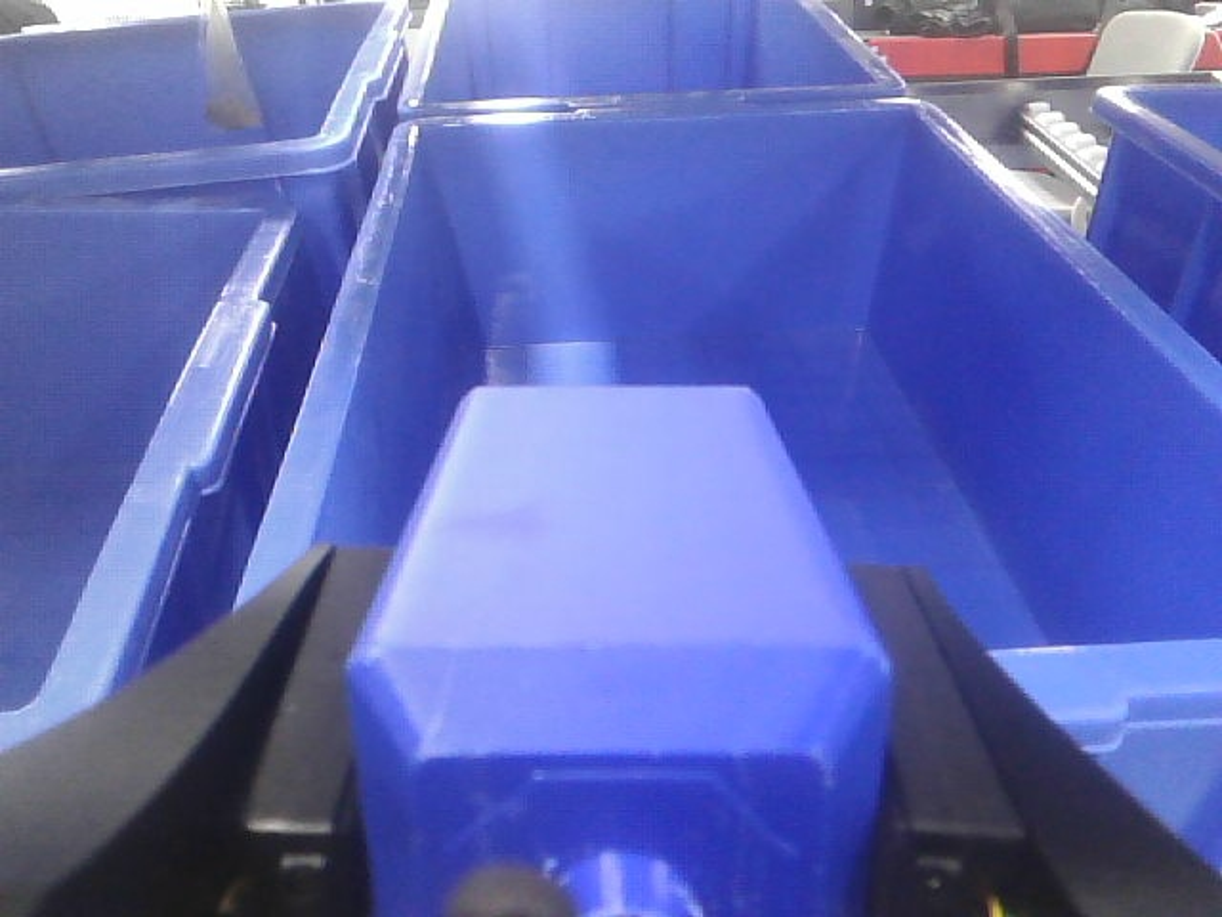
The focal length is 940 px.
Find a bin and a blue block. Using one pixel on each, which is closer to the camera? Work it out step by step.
Bin: at (991, 363), depth: about 51.9 cm
Blue block: at (611, 574), depth: about 8.6 cm
Depths: 8.6 < 51.9
Answer: blue block
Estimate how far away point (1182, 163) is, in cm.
54.4
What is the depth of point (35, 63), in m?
0.79
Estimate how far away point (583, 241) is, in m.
0.66
